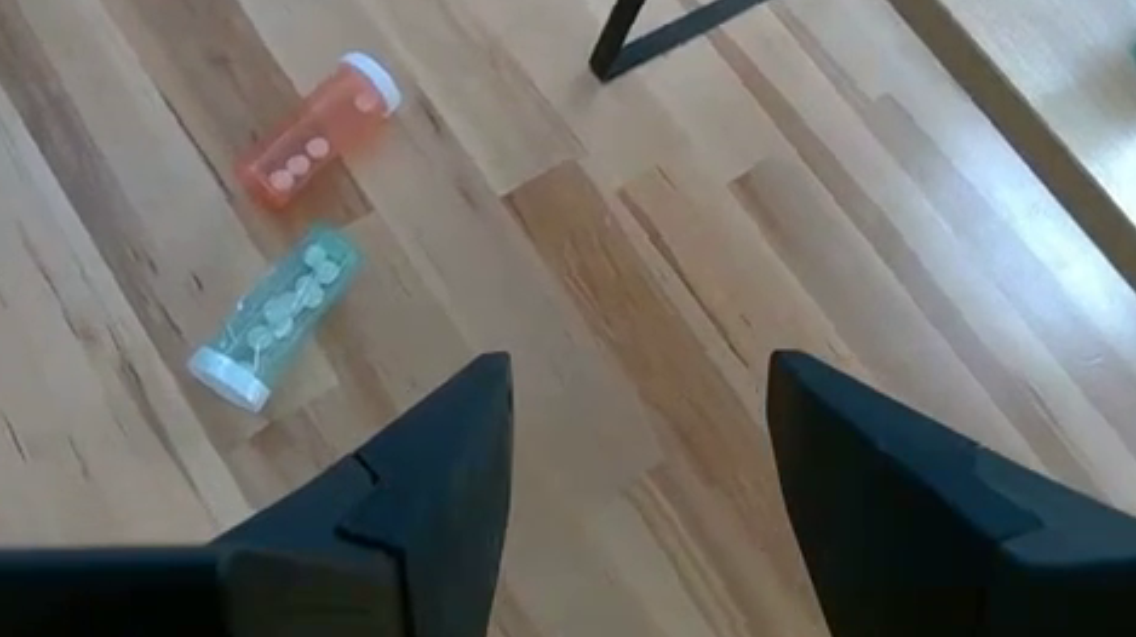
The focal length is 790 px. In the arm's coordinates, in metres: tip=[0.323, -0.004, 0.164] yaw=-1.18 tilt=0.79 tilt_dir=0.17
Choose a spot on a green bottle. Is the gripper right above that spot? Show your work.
Green bottle: at (274, 320)
Going straight down, the gripper lands at: (497, 505)
Error right in the picture ≈ -0.078 m
Error up in the picture ≈ 0.054 m
Picture right, in the arm's axes = (cos(yaw), sin(yaw)) = (cos(-1.18), sin(-1.18)) = (0.381, -0.925)
Picture up, in the arm's axes = (-sin(yaw), cos(yaw)) = (0.925, 0.381)
Move = error right · picture right + error up · picture up = -0.078 · (0.381, -0.925) + 0.054 · (0.925, 0.381) = (0.020, 0.093) m
New position = tip + move = (0.323, -0.004) + (0.020, 0.093) = (0.343, 0.089) m
Distance to move = √(0.020² + 0.093²) = 0.095 m
Lined up (within 0.02 m)? 0.095 ≥ 0.02, so no
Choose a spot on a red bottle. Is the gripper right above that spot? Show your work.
Red bottle: at (311, 139)
Going straight down, the gripper lands at: (497, 505)
Error right in the picture ≈ -0.078 m
Error up in the picture ≈ 0.131 m
Picture right, in the arm's axes = (cos(yaw), sin(yaw)) = (cos(-1.18), sin(-1.18)) = (0.381, -0.925)
Picture up, in the arm's axes = (-sin(yaw), cos(yaw)) = (0.925, 0.381)
Move = error right · picture right + error up · picture up = -0.078 · (0.381, -0.925) + 0.131 · (0.925, 0.381) = (0.091, 0.122) m
New position = tip + move = (0.323, -0.004) + (0.091, 0.122) = (0.414, 0.118) m
Distance to move = √(0.091² + 0.122²) = 0.152 m
Lined up (within 0.02 m)? 0.152 ≥ 0.02, so no
